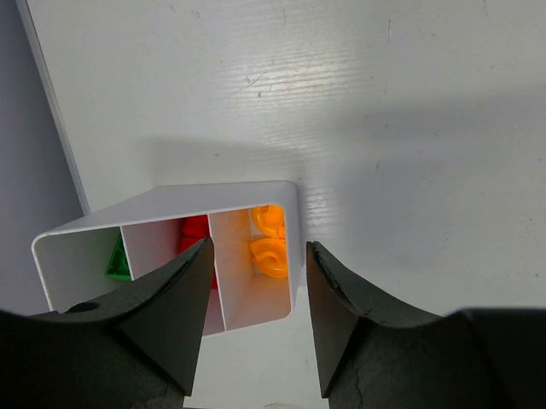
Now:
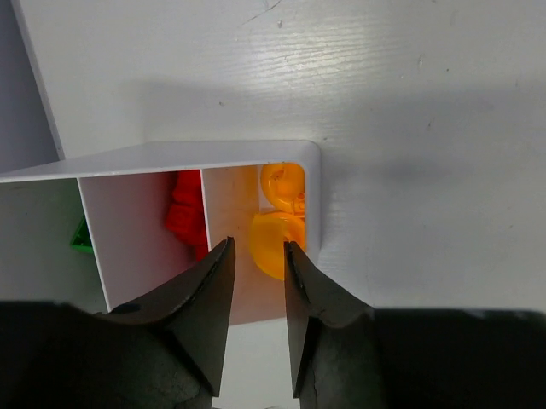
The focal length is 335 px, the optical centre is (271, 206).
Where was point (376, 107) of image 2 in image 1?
[336, 154]
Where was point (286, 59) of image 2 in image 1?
[266, 120]
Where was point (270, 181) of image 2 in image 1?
[259, 214]
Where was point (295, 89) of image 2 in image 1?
[274, 142]
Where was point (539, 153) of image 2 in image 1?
[458, 183]
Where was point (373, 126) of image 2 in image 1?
[335, 168]
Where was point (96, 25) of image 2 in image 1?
[113, 97]
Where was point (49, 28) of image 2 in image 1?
[74, 100]
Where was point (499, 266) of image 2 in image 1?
[441, 270]
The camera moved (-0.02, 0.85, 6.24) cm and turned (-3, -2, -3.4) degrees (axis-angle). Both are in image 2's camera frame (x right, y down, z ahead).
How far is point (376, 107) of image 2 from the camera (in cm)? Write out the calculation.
Match in image 1: (336, 154)
Lens distortion: small
Without the rotation = (336, 154) rotated by (3, 2, 3.4) degrees = (352, 140)
Shift in y = 140 − 107 = 33 px
Pixels from centre = 140 − 206 = -66 px
Depth = (focal length × move down − pixels from centre × move ahead) ÷ shift = (335 × 0.85 − (-66) × 6.24) ÷ 33 = (284.75 − (-411.84)) ÷ 33 = 696.59 ÷ 33 = 21.1 cm
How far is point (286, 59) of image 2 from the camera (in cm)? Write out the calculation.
Match in image 1: (266, 120)
Lens distortion: small
Without the rotation = (266, 120) rotated by (3, 2, 3.4) degrees = (283, 101)
Shift in y = 101 − 59 = 42 px
Pixels from centre = 101 − 206 = -105 px
Depth = (focal length × move down − pixels from centre × move ahead) ÷ shift = (335 × 0.85 − (-105) × 6.24) ÷ 42 = (284.75 − (-655.2)) ÷ 42 = 939.95 ÷ 42 = 22.4 cm
